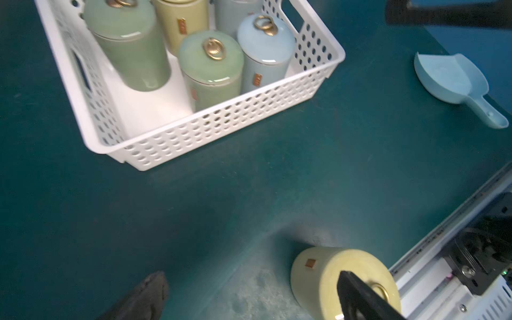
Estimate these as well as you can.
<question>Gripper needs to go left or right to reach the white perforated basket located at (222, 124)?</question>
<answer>Left.</answer>
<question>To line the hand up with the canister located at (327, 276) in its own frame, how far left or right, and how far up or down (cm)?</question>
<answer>Right by 6.8 cm; down by 6.4 cm.</answer>
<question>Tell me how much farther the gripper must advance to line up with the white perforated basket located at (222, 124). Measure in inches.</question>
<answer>7.3 in.</answer>
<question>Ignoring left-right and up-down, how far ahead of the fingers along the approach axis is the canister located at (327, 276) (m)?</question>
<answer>0.045 m.</answer>
